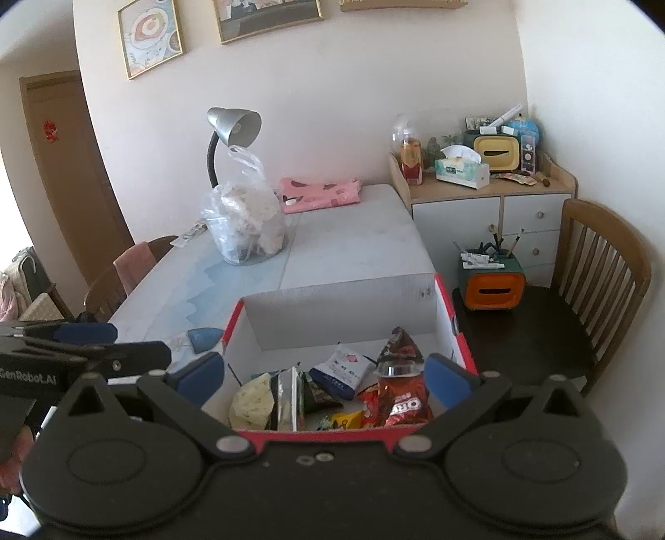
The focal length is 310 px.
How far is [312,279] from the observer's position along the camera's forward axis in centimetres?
63.3

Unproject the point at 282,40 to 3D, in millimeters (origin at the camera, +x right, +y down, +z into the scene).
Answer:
(-161, -872, 849)

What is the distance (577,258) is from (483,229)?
348 millimetres

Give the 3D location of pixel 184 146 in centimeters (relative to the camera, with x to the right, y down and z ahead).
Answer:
(-58.2, -56.2, 108.1)

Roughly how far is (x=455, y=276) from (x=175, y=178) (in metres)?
1.165

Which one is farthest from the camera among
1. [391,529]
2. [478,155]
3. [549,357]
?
[478,155]

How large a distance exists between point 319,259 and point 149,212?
1023 millimetres

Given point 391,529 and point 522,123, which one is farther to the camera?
point 522,123

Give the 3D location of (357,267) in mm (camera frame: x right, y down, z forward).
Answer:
(64, -32, 637)

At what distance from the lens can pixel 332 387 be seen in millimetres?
367

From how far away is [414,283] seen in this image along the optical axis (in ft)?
1.302

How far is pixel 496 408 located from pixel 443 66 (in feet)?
3.945

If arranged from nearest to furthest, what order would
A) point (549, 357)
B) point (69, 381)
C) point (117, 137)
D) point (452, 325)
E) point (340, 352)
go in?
point (69, 381) < point (452, 325) < point (340, 352) < point (549, 357) < point (117, 137)

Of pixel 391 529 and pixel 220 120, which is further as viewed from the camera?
pixel 220 120

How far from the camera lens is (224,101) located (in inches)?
38.75

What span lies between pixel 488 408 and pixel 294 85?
117.0 centimetres

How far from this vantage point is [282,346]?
0.472 metres

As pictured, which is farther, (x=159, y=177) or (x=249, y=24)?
(x=159, y=177)

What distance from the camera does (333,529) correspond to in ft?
0.118

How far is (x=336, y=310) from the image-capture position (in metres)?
0.430

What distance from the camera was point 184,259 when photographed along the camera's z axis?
86.2 centimetres

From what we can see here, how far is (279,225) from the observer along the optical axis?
745 millimetres

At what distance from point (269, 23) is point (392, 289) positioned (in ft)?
3.426
